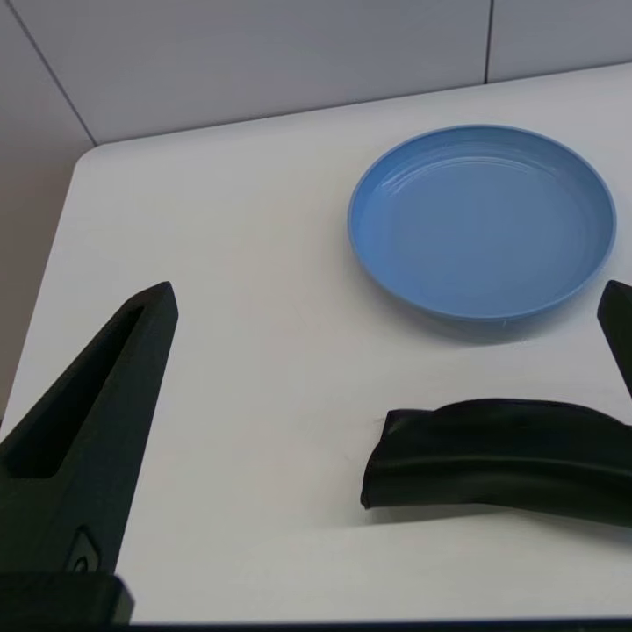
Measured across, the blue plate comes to eight inches.
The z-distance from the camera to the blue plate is eighteen inches.
